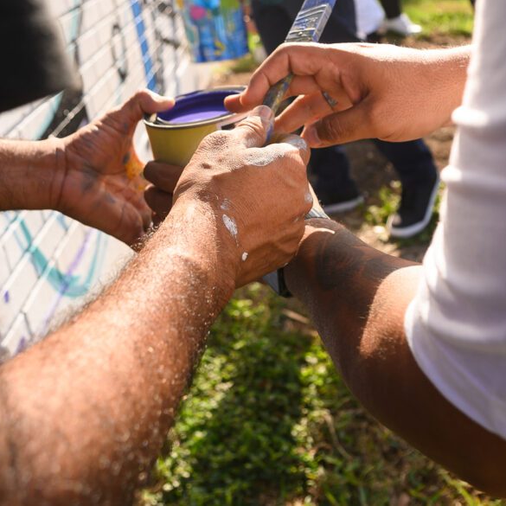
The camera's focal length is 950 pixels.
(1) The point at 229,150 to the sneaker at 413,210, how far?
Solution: Somewhere around 1.54 m.
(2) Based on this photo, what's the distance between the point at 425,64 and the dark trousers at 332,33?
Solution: Looks like 1.05 m.
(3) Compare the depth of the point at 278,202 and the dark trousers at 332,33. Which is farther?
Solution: The dark trousers at 332,33 is farther.
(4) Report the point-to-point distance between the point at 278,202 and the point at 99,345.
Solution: Roughly 0.45 m.
